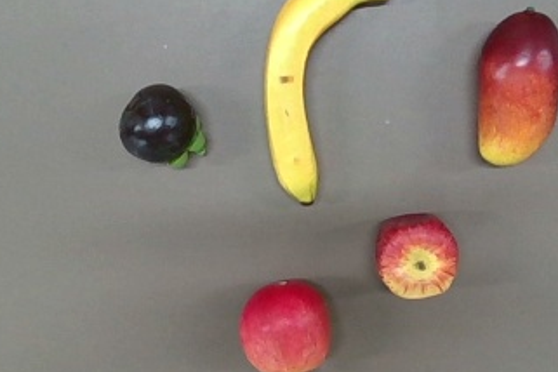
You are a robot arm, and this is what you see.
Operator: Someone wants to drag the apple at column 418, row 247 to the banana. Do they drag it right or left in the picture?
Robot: Left.
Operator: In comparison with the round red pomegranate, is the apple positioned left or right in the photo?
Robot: Right.
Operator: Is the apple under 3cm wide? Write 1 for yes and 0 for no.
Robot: 0
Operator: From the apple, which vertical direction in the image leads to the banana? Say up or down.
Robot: Up.
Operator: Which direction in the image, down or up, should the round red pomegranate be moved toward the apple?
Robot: Up.
